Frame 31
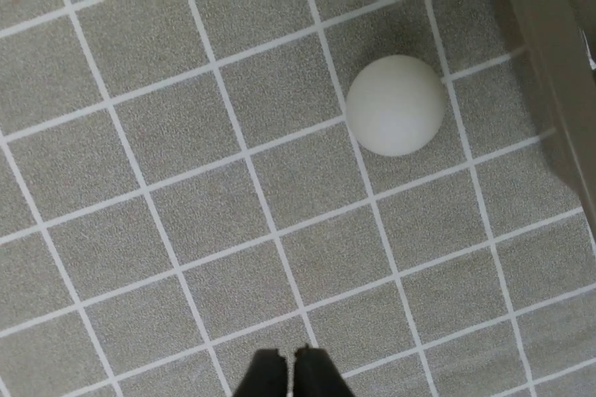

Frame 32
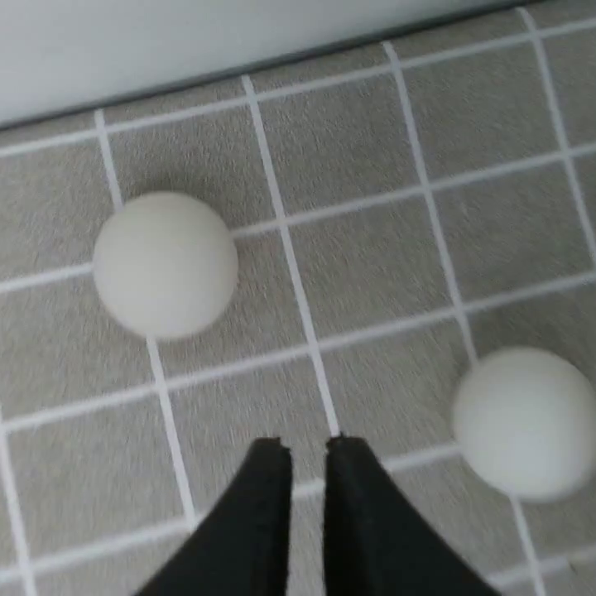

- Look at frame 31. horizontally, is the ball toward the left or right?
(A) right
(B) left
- (A)
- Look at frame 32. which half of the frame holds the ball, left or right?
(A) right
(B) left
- (B)
